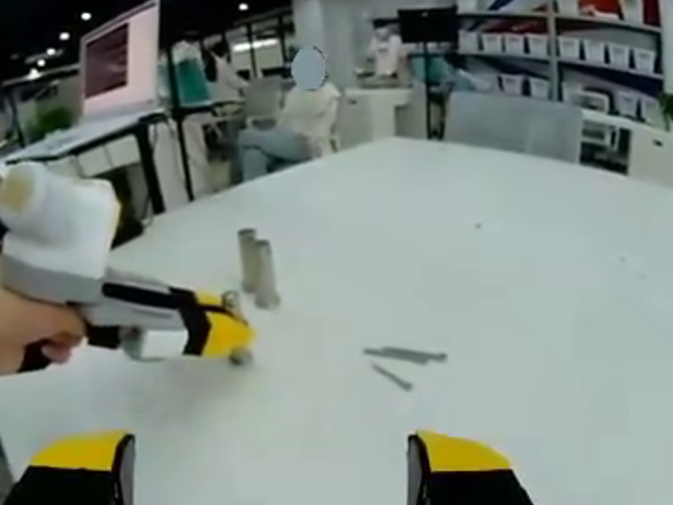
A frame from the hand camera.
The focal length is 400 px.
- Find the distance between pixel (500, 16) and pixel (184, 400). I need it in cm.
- ~580 centimetres
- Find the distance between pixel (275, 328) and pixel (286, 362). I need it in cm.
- ~5 centimetres
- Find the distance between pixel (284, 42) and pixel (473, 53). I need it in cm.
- ~284 centimetres
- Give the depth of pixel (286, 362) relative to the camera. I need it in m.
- Roughly 0.31 metres from the viewpoint.
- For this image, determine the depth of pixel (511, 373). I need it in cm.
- 28 centimetres or so.
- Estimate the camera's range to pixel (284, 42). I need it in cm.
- 559 centimetres, roughly.
